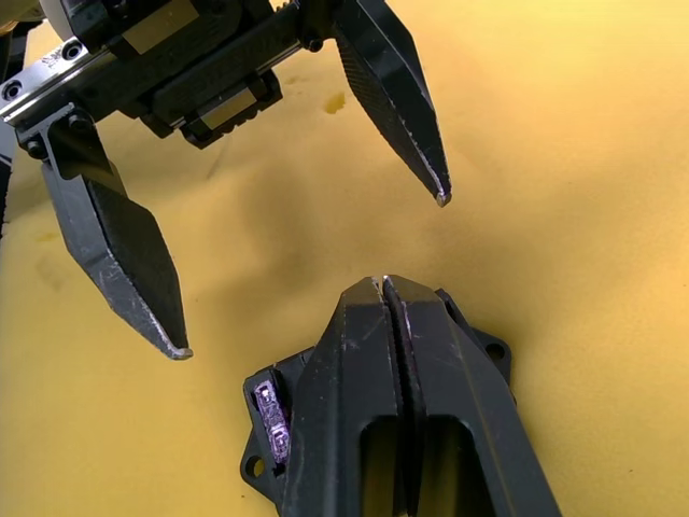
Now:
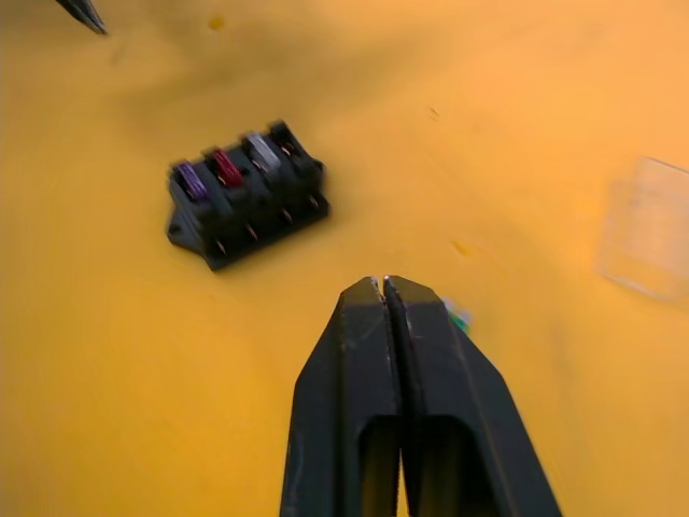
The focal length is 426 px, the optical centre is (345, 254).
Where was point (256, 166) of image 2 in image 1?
hidden
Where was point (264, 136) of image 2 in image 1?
hidden
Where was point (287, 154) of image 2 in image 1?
hidden
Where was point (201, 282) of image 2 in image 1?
out of view
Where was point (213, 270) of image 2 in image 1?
out of view
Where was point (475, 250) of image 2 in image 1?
out of view
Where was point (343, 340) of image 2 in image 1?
on the gripper
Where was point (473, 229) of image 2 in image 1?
out of view
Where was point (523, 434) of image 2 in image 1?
on the gripper
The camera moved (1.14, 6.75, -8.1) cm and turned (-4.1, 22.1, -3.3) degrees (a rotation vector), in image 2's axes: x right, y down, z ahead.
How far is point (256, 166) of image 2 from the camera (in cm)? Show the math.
In image 1: hidden, so can't triangulate
Depth by eye ≈ 19.1 cm
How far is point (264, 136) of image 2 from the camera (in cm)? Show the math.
In image 1: hidden, so can't triangulate
Depth by eye ≈ 19.7 cm
